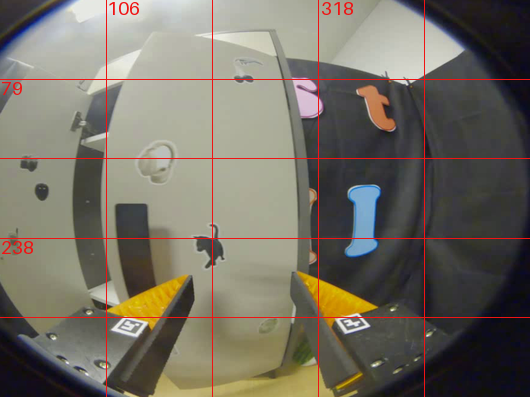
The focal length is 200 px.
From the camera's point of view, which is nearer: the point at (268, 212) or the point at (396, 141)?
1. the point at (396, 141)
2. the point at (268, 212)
2. the point at (268, 212)
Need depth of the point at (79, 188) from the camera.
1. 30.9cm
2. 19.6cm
1. 30.9cm
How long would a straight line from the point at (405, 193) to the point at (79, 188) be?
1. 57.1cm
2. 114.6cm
2. 114.6cm
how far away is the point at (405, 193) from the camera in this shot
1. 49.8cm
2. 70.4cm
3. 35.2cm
2. 70.4cm
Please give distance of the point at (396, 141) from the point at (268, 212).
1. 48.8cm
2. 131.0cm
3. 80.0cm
3. 80.0cm
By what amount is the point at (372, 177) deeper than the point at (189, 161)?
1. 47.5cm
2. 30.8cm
1. 47.5cm
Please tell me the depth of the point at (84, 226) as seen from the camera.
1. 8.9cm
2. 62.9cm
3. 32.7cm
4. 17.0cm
3. 32.7cm
